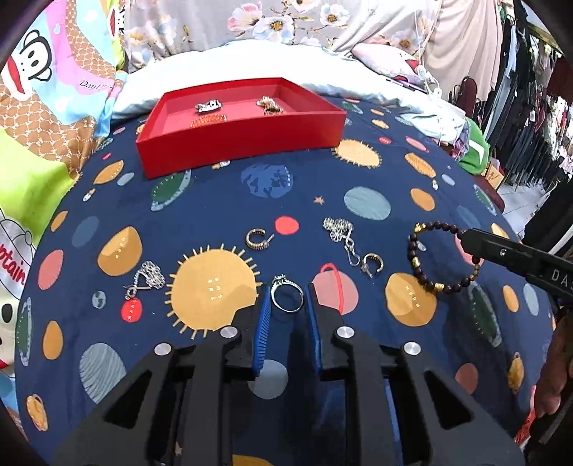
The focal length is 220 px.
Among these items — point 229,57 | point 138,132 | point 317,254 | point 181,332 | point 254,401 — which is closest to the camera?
point 254,401

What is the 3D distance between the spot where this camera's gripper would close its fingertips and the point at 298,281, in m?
0.02

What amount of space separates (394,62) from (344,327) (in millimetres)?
1202

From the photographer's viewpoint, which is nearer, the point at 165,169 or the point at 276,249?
the point at 276,249

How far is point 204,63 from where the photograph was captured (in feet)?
1.99

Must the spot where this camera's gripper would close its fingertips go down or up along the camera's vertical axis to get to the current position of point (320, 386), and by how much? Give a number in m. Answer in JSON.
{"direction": "down", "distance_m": 0.055}

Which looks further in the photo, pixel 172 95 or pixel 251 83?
pixel 251 83

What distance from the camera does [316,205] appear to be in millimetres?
197

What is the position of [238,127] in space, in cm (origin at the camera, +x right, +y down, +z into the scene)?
(-4.9, -10.7, 20.2)

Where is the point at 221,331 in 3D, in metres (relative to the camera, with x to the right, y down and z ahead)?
(-0.026, 0.039, 0.079)

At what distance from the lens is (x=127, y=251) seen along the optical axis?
14.8cm

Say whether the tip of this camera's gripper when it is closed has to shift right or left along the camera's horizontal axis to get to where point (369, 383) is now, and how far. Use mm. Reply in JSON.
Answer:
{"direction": "right", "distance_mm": 25}

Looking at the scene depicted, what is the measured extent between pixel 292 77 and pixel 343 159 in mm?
333

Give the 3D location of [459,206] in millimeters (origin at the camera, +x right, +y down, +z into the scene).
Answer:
(228, -35, 224)

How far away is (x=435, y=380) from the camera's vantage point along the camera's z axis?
46 millimetres

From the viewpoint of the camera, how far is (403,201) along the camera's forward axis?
0.701 feet

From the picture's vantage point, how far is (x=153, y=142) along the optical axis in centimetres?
17.6

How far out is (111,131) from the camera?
325mm

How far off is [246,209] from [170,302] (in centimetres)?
9.9

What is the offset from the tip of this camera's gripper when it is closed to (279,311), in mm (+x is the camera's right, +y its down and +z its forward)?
(-5, 15, 4)

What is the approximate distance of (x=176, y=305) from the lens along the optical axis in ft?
0.42

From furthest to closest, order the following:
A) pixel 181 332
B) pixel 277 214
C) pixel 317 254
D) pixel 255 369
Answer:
pixel 277 214, pixel 317 254, pixel 181 332, pixel 255 369

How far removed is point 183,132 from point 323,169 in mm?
153

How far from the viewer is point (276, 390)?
102 millimetres

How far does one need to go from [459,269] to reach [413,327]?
0.09m

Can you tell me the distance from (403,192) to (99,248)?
0.32m

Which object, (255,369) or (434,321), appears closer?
(255,369)
